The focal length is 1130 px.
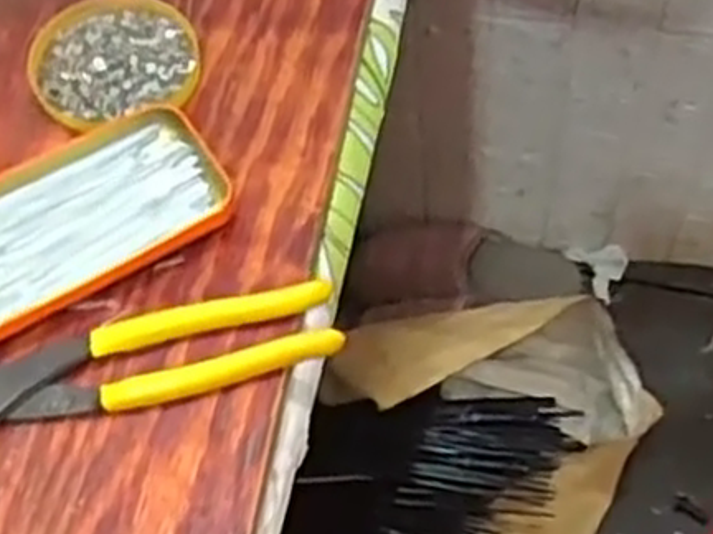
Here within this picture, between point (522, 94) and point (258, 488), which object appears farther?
point (522, 94)

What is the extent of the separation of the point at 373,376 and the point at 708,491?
0.478 m

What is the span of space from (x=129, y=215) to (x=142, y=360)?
78 mm

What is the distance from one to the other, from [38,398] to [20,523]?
5.5 centimetres

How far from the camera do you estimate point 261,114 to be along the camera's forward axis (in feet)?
1.927

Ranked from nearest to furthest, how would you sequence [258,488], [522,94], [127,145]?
1. [258,488]
2. [127,145]
3. [522,94]

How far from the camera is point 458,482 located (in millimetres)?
1169

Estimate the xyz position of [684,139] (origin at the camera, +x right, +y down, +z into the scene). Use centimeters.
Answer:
(35.3, -13.7, 119.8)

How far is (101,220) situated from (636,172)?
83.0 centimetres

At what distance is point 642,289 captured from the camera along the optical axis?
4.635 feet

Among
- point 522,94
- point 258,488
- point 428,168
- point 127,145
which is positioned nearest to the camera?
point 258,488

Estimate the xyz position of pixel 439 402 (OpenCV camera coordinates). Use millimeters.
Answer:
(88, 141, 1161)

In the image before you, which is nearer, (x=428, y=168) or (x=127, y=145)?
(x=127, y=145)

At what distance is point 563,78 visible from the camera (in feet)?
3.722

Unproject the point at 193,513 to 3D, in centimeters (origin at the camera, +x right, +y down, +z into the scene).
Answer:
(-6.7, 10.3, 47.3)

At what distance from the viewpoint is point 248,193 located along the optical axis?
560 mm

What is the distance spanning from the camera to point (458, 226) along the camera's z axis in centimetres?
141.9

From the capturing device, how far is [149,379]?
1.622 feet

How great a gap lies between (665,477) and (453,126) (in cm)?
47.7

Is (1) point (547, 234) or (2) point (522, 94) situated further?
(1) point (547, 234)

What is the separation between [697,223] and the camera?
1.331 metres

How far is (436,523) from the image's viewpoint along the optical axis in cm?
116.1

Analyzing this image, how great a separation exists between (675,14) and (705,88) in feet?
0.325
